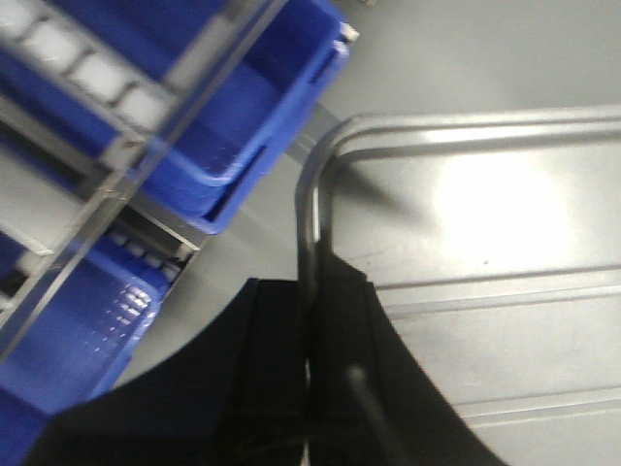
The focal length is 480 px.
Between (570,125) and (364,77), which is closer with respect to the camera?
(570,125)

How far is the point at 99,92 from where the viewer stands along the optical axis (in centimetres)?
32.6

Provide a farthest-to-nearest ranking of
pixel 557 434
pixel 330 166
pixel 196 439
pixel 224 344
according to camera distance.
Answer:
pixel 557 434 > pixel 330 166 > pixel 224 344 > pixel 196 439

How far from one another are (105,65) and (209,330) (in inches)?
11.62

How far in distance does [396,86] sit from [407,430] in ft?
3.673

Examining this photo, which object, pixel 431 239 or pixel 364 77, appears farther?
pixel 364 77

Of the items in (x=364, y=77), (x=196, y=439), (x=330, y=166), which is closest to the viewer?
(x=196, y=439)

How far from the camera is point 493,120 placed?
0.145 m

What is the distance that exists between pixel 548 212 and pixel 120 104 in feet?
0.905

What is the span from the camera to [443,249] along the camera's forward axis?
15.8cm

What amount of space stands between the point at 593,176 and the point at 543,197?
0.062ft

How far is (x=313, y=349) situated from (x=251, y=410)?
0.072ft

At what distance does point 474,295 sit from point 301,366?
98 millimetres

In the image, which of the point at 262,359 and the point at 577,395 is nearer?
the point at 262,359

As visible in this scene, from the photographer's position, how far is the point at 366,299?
10.2cm

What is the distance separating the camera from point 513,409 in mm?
183

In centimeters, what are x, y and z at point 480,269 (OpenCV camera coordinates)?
(6.1, 1.9, 16.2)

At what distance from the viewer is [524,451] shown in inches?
7.58

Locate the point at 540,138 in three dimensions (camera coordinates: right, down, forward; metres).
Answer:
(0.076, -0.023, 0.152)

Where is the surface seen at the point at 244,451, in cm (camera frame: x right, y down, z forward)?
(-0.9, 3.8, 7.6)

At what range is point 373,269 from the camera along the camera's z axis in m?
0.155

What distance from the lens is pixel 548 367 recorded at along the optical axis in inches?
7.05

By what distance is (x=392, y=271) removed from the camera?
0.157 m
